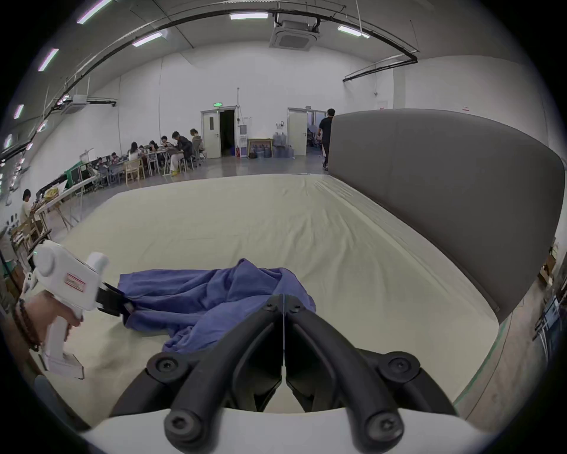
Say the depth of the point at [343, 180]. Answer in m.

1.128 m

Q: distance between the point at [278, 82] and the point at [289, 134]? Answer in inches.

95.0 in

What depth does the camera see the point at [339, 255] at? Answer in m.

0.445 m

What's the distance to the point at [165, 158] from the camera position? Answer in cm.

388.7 cm

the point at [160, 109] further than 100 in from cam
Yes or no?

yes

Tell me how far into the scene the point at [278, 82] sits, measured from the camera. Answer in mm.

5229 mm

